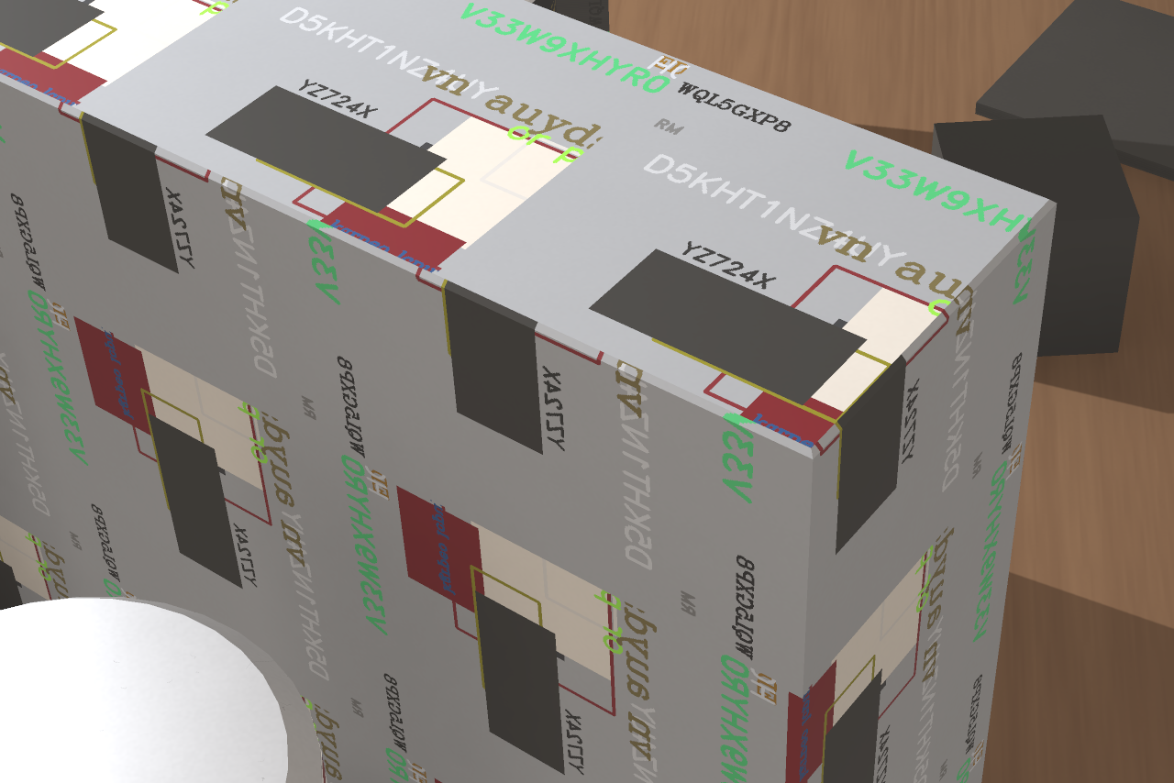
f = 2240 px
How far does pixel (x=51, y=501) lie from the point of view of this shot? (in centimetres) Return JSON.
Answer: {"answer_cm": 41.0}
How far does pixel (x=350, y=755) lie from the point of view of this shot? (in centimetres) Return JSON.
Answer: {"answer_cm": 39.4}
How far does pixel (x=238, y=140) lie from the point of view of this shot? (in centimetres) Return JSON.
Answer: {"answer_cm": 32.2}
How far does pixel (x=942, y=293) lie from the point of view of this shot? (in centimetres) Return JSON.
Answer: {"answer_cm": 29.1}
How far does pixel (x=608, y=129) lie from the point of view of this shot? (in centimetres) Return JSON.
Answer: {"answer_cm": 32.1}
